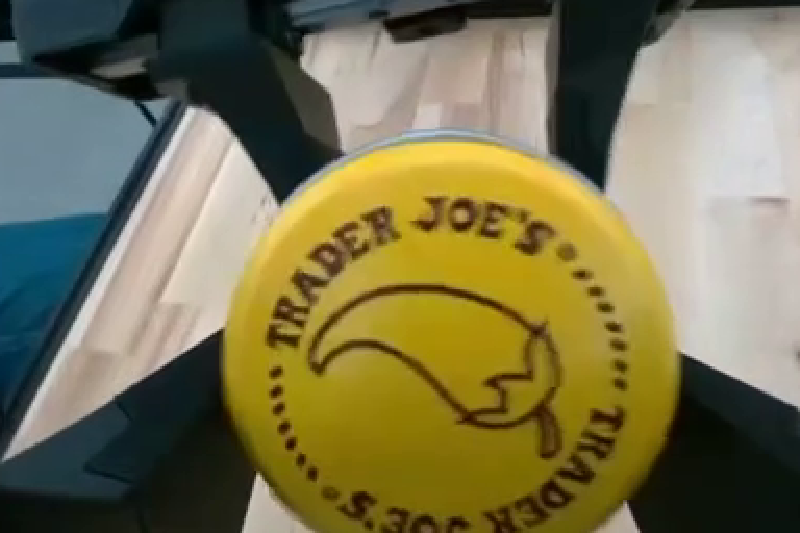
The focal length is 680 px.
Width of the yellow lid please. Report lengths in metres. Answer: 0.048 metres
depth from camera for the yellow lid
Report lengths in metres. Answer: 0.070 metres
